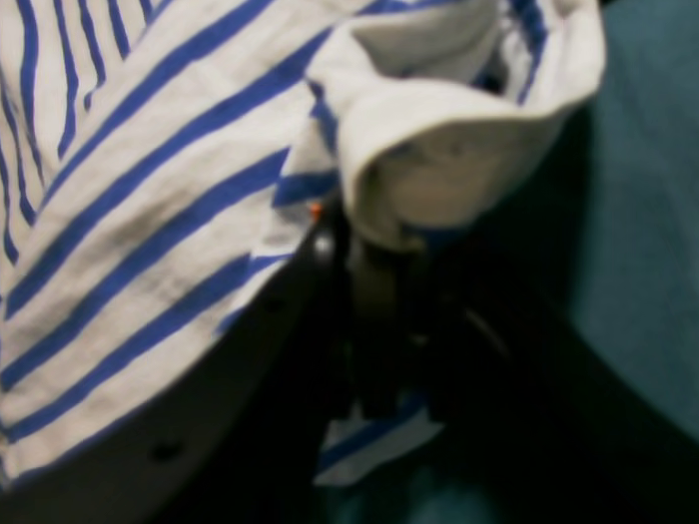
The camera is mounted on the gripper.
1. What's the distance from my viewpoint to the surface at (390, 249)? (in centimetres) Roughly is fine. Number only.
9
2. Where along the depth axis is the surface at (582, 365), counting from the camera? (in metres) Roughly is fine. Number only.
0.07
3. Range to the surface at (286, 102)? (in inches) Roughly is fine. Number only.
5
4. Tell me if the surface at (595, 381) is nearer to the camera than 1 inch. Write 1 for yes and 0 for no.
0
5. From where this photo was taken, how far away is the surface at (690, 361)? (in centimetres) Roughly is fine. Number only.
9
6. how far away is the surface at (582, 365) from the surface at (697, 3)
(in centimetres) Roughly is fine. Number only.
7
